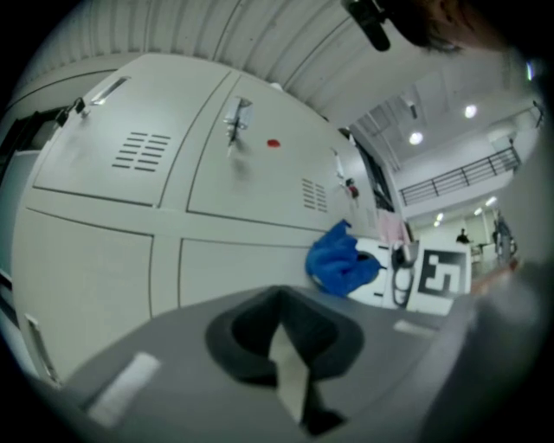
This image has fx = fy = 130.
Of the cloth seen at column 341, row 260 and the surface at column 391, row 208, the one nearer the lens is the cloth seen at column 341, row 260.
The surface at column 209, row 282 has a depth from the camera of 12.4 centimetres.
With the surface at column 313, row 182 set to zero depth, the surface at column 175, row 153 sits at -12.6 centimetres.
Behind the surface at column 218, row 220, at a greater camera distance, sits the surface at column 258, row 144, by 6.1 centimetres.
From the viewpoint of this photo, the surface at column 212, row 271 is 12.9 centimetres away.
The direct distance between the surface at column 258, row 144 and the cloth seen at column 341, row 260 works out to 22.0 centimetres.
